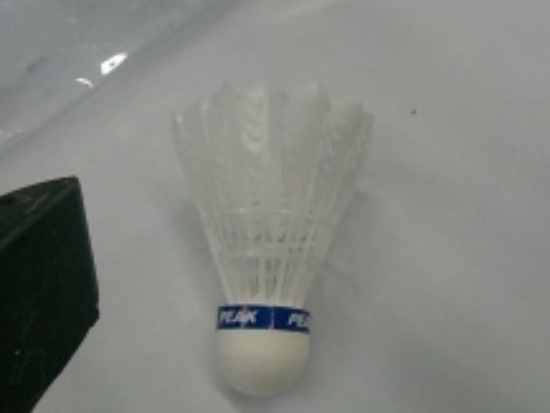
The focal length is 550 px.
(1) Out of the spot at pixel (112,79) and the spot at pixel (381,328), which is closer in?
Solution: The spot at pixel (381,328) sits closer.
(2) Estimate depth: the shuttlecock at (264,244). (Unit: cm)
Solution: Somewhere near 15.4 cm.
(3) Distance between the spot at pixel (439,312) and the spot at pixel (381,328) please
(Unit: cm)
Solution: Roughly 1.8 cm.
